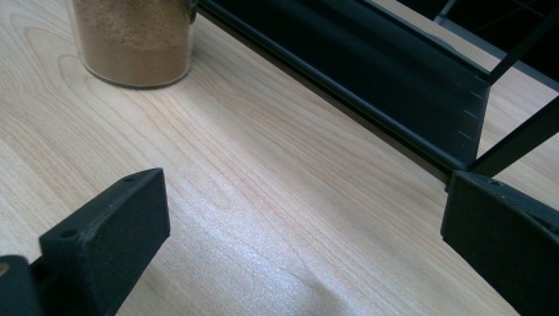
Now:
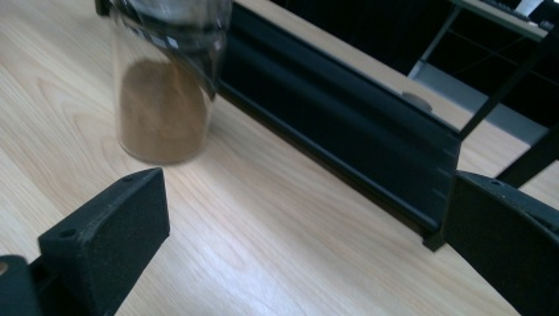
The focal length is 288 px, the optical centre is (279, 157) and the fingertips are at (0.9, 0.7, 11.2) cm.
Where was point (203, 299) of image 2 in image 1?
[176, 244]
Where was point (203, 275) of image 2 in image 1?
[177, 213]
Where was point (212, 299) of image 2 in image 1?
[187, 241]
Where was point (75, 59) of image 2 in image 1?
out of view
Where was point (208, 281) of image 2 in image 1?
[184, 220]
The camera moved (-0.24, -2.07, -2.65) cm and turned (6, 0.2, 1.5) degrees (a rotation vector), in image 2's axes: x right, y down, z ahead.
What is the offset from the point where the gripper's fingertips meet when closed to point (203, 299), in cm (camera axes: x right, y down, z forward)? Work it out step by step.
In image 1: (176, 244)
Lens distortion: small
Corrected for the turn = (176, 244) rotated by (-6, -0.2, -1.5) degrees = (174, 281)
Parallax in x = 174 − 203 = -29 px
Pixels from centre = 174 − 279 = -105 px
Depth = (focal length × move right − pixels from centre × move ahead) / parallax = (288 × (-0.24) − (-105) × (-2.65)) / (-29) = (-69.12 − 278.25) / (-29) = -347.37 / (-29) = 12.0 cm
Right of the camera = (x − centre x) × depth / focal length = (203 − 279) × 12.0 / 288 = -3.2 cm
Down from the camera = (y − centre y) × depth / focal length = (299 − 157) × 12.0 / 288 = 5.9 cm
Offset = (right, down, depth) − fingertips = (-3.2, 5.9, 12.0) − (0.9, 0.7, 11.2) = (-4.1, 5.2, 0.8) cm
Would the fingertips close on that exact spot? no
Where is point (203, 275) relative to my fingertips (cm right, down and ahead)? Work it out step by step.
In image 1: (177, 213)
Lens distortion: small
Corrected for the turn = (177, 213) rotated by (-6, -0.2, -1.5) degrees = (175, 248)
Parallax in x = 175 − 203 = -28 px
Pixels from centre = 175 − 279 = -104 px
Depth = (focal length × move right − pixels from centre × move ahead) / parallax = (288 × (-0.24) − (-104) × (-2.65)) / (-28) = (-69.12 − 275.6) / (-28) = -344.72 / (-28) = 12.3 cm
Right of the camera = (x − centre x) × depth / focal length = (203 − 279) × 12.3 / 288 = -3.2 cm
Down from the camera = (y − centre y) × depth / focal length = (275 − 157) × 12.3 / 288 = 5.0 cm
Offset = (right, down, depth) − fingertips = (-3.2, 5.0, 12.3) − (0.9, 0.7, 11.2) = (-4.1, 4.3, 1.1) cm
Would the fingertips close on that exact spot? no
